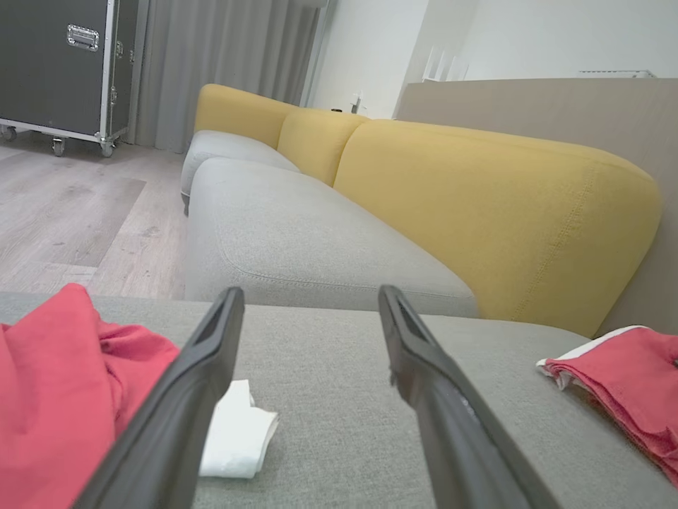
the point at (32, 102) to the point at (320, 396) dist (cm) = 249.7
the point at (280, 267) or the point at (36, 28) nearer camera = point at (280, 267)
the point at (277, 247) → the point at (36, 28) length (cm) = 219.7
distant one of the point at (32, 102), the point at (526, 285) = point at (32, 102)
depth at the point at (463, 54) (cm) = 181.1
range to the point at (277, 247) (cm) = 58.9
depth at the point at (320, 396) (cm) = 24.3
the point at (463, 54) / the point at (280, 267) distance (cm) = 177.6
